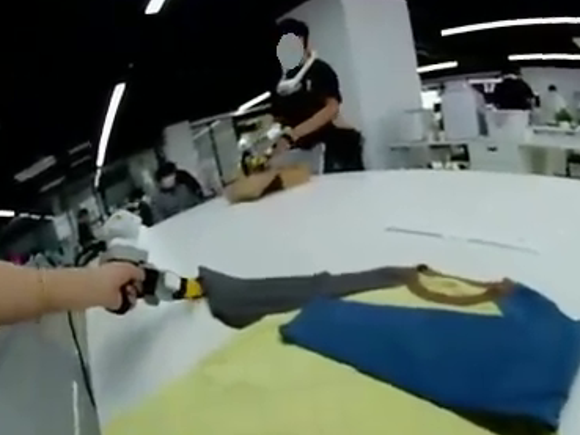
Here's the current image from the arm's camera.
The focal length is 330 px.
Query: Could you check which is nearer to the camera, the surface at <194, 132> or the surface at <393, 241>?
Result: The surface at <393, 241>
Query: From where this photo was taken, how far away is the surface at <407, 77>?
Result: ~330 centimeters
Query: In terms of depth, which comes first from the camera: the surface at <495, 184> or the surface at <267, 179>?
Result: The surface at <495, 184>
